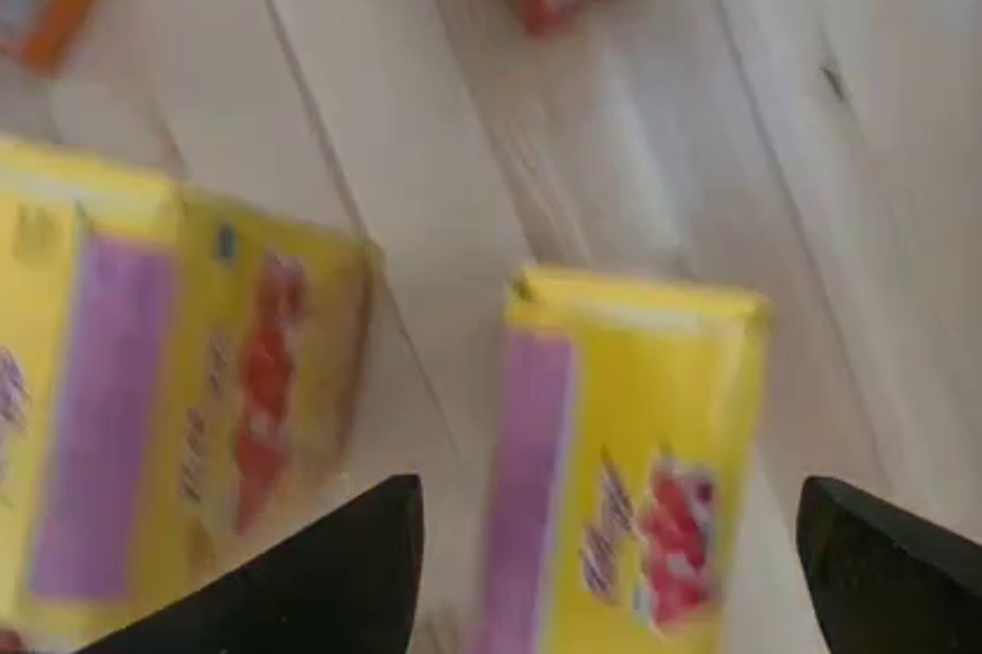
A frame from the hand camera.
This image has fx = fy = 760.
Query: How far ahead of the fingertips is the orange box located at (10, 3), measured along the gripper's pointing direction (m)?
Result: Ignoring sideways offset, the orange box located at (10, 3) is ahead of the fingertips along the tool axis by 0.114 m.
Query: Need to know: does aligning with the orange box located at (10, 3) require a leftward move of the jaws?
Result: Yes.
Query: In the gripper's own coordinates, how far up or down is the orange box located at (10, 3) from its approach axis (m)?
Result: The up/down move of the end effector in its own frame that lines it up with the orange box located at (10, 3) is 0.079 m up.
